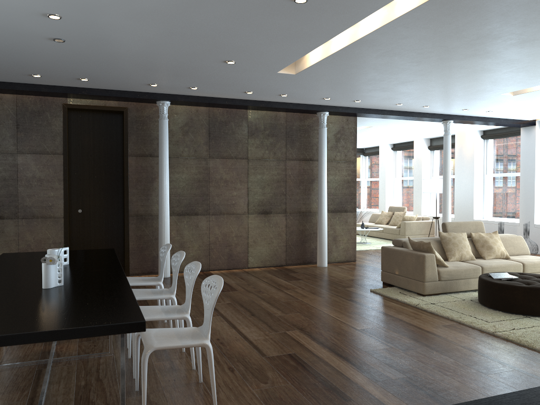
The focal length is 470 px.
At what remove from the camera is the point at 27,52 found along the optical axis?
17.3ft

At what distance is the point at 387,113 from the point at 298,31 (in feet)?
16.2

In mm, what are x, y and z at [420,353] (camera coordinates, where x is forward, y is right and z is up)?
(4144, 1334, -1339)

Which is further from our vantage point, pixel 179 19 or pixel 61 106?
pixel 61 106

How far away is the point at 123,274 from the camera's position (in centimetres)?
397

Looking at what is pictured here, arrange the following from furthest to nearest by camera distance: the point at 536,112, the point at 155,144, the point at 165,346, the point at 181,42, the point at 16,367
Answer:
the point at 536,112 > the point at 155,144 > the point at 181,42 > the point at 16,367 > the point at 165,346

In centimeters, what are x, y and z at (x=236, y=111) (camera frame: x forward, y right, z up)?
(842, -60, 164)

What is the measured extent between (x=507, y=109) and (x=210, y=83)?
5.91m

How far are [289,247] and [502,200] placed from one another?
629 cm

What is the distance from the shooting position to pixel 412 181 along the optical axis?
15.1 m

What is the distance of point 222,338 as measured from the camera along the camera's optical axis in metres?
4.55

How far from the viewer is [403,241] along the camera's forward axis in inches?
276

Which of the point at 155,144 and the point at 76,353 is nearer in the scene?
the point at 76,353

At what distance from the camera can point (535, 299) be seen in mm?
5246

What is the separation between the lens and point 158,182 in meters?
7.95

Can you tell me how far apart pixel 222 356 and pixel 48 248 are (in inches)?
179

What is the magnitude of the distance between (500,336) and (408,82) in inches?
147

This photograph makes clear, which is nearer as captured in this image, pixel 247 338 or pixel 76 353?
pixel 76 353

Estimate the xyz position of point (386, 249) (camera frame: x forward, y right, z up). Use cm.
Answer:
(702, 175, -70)

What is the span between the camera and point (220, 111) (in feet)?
27.2

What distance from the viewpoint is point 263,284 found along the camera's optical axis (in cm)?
716

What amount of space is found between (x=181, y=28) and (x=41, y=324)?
10.1 ft

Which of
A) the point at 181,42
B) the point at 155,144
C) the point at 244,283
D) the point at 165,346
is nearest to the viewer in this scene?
the point at 165,346
